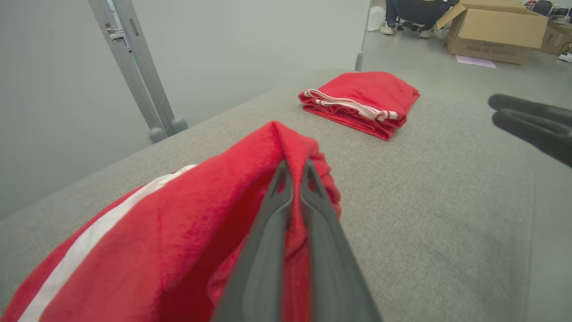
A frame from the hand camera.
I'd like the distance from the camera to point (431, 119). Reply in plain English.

In this image, the depth of point (431, 119) is roughly 15.1 inches.

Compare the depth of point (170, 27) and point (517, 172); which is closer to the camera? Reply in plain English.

Out of point (170, 27) and point (517, 172), closest to the camera is point (517, 172).

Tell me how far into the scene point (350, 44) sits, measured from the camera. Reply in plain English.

From where the picture was taken, point (350, 44) is about 45.8 inches away.

